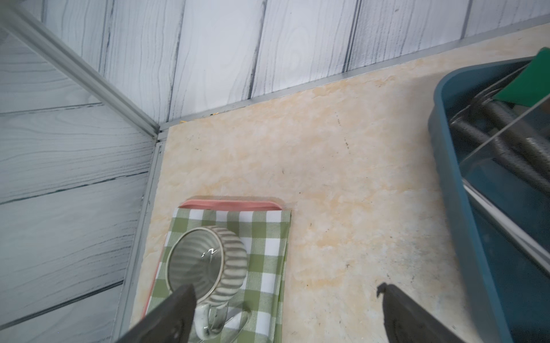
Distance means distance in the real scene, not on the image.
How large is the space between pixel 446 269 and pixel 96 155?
62.7 centimetres

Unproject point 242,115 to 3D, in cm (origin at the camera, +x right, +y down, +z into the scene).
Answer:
(-8.5, -13.7, 43.0)

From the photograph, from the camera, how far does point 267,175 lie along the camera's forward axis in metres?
0.36

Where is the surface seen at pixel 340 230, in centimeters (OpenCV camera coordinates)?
(8.9, 7.1, 29.0)

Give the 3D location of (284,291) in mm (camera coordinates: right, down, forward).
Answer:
(4, 142, 261)

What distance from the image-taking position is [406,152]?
1.026 feet

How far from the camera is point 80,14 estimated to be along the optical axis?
0.33 meters

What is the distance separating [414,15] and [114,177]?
0.68m

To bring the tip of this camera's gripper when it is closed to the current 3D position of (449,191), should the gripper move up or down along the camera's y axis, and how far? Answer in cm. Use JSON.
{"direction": "up", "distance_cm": 3.8}

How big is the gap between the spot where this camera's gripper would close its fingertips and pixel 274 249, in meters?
0.20

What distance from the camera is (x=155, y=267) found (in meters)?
0.34

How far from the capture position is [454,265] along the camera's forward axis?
243 mm

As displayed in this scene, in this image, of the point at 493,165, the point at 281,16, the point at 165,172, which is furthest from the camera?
the point at 165,172

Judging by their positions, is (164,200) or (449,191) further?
(164,200)

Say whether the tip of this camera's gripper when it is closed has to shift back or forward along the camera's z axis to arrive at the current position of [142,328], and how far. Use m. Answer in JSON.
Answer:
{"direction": "back", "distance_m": 0.030}

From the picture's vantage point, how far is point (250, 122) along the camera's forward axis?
1.368 ft

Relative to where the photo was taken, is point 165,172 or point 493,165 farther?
point 165,172

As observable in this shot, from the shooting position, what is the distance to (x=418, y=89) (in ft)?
1.16

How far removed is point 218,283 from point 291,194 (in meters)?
0.17

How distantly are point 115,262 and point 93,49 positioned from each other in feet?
1.29

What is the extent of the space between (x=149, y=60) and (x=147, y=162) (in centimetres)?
22.7

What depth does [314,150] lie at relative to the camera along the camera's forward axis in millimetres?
354

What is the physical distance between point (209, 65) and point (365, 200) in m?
0.40

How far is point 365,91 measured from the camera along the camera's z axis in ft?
1.24

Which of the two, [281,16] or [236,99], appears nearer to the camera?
[281,16]

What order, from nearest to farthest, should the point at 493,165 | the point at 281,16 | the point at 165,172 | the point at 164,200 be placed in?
the point at 493,165 → the point at 281,16 → the point at 164,200 → the point at 165,172

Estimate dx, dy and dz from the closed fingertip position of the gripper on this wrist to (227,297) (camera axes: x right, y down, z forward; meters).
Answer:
(-0.068, 0.089, 0.150)
